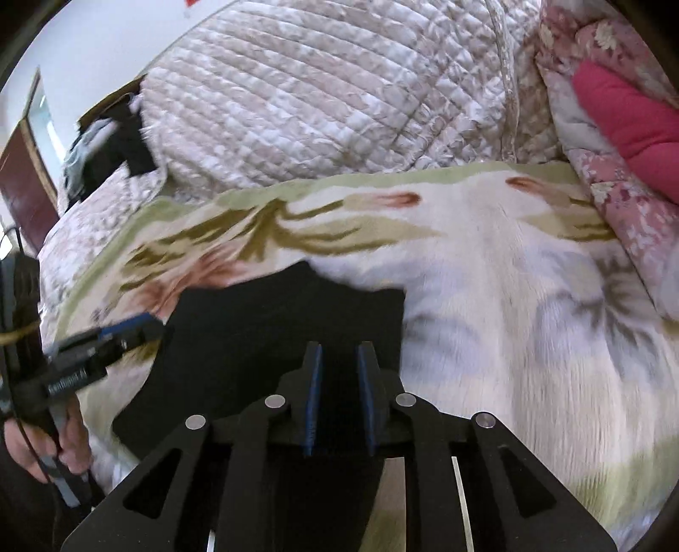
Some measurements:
Which lies at a shorter distance from the camera: pixel [220, 376] or pixel [123, 223]?
A. pixel [220, 376] B. pixel [123, 223]
A
Please report the distance between the lens and pixel [399, 313].
A. 106 mm B. 179 mm
B
distance from camera to pixel [521, 325]?
A. 78 mm B. 287 mm C. 149 mm
C
